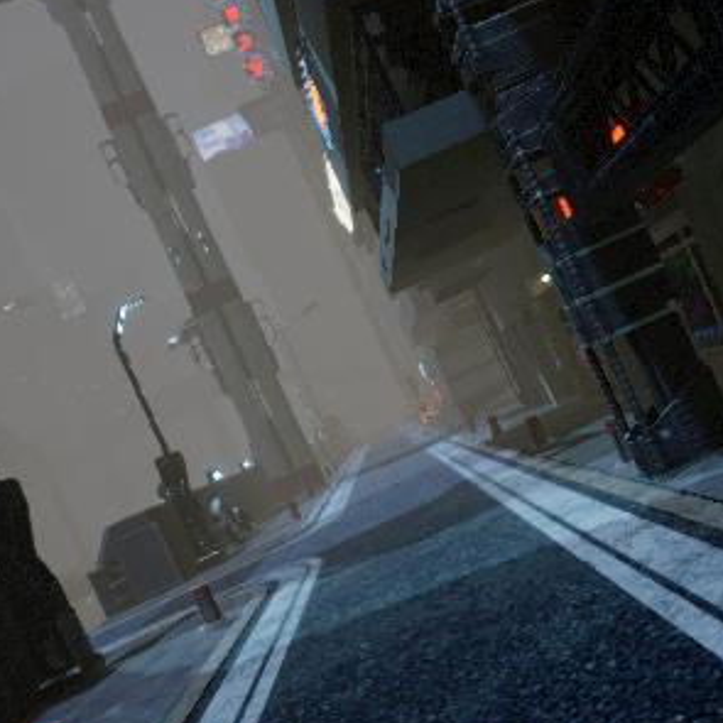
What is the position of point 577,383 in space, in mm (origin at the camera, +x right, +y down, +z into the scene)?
(4880, 520, 17204)

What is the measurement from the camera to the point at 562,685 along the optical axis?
13.2 ft

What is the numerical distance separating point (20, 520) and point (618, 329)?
338 inches

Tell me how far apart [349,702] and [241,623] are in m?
5.04

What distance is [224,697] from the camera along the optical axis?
23.0 ft

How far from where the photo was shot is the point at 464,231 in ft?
47.8

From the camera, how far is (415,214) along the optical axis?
36.0ft

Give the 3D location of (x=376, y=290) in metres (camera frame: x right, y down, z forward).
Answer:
(1.80, -6.87, 78.42)

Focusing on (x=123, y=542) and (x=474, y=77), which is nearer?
(x=474, y=77)

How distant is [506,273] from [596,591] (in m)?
14.8

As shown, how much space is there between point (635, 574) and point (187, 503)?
1582 cm

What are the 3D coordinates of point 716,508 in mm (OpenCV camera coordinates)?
(2709, 1120, 5699)

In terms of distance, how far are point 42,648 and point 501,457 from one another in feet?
28.0

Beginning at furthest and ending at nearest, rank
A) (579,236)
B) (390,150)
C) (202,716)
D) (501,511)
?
(501,511) > (390,150) > (579,236) > (202,716)

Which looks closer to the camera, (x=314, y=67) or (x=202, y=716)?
(x=202, y=716)

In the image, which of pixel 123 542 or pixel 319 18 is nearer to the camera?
pixel 319 18

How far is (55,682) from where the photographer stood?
412 inches

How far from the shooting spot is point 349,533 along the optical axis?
14.3 metres

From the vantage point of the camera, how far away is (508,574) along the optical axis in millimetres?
6633

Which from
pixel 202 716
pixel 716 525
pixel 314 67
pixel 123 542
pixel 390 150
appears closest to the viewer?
pixel 716 525

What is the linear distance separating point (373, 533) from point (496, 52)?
311 inches

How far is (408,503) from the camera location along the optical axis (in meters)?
14.6

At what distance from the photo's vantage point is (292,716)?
5569 millimetres
